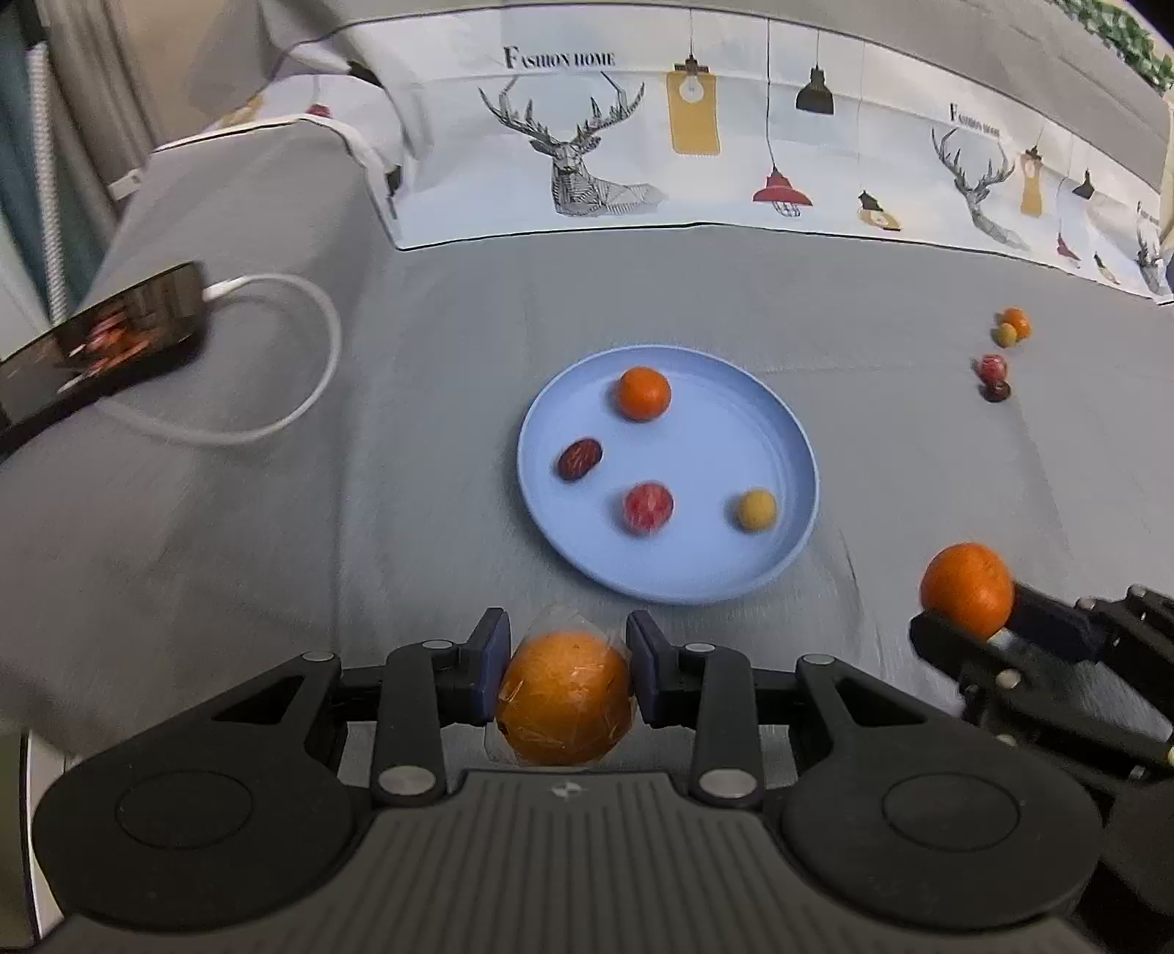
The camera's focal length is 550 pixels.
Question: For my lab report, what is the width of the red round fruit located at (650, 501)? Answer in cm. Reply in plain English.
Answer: About 3.1 cm.

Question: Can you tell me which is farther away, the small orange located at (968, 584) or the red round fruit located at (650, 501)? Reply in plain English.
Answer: The more distant is the red round fruit.

